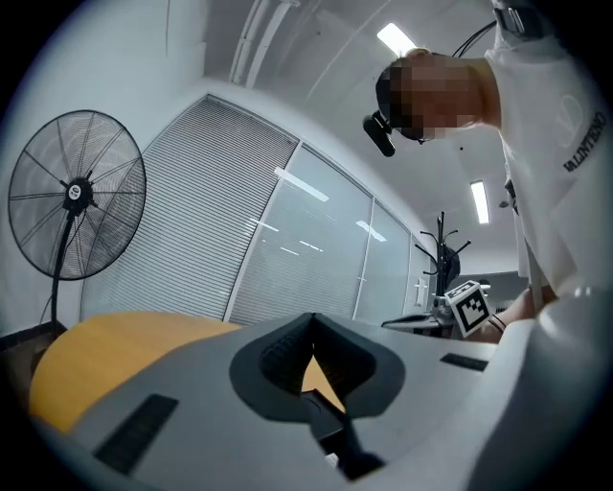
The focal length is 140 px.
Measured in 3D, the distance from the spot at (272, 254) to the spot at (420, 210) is 3.26 metres.
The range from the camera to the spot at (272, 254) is 1.03 metres.
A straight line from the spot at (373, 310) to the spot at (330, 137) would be 2.13 metres long.
